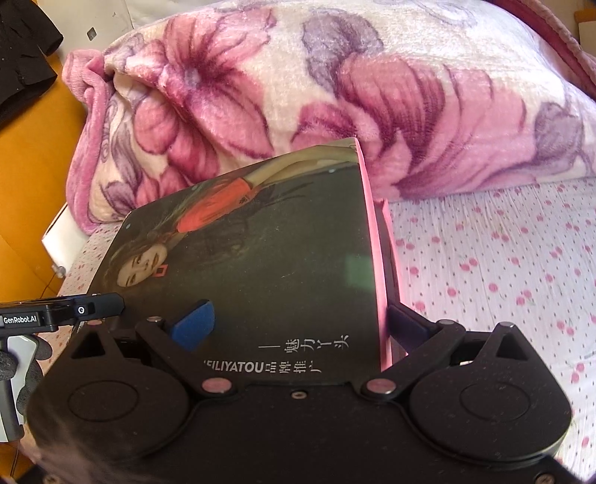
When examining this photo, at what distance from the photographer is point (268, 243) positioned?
15.8cm

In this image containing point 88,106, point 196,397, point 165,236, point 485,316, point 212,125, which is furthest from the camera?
point 88,106

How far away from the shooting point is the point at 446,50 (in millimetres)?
280

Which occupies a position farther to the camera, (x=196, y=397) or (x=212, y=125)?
(x=212, y=125)

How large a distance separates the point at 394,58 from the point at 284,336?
364mm

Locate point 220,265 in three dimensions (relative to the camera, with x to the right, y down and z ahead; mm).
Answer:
(-47, 15, 160)

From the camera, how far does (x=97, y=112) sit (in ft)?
1.68

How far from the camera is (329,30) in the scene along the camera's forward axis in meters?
0.33

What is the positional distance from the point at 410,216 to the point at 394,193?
0.142 ft

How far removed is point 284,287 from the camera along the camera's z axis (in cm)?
13.6

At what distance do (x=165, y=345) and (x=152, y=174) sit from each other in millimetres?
536

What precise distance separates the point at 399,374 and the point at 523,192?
1.525 feet

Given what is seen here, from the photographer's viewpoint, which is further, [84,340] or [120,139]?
[120,139]

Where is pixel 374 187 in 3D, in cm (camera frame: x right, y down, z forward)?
(10.8, -7.8, 38.7)

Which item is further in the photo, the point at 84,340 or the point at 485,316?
the point at 485,316

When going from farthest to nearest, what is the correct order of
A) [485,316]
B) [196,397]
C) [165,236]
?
[485,316] > [165,236] > [196,397]

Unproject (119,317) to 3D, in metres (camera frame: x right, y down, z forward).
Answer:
(-0.131, 0.055, 0.165)

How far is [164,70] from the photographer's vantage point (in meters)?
0.39

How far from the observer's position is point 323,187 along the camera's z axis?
173 mm

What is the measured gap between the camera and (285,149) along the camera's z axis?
37.6cm

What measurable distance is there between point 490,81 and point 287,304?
38.2cm

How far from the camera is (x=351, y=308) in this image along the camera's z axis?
0.12 metres

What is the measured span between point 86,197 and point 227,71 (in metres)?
0.56
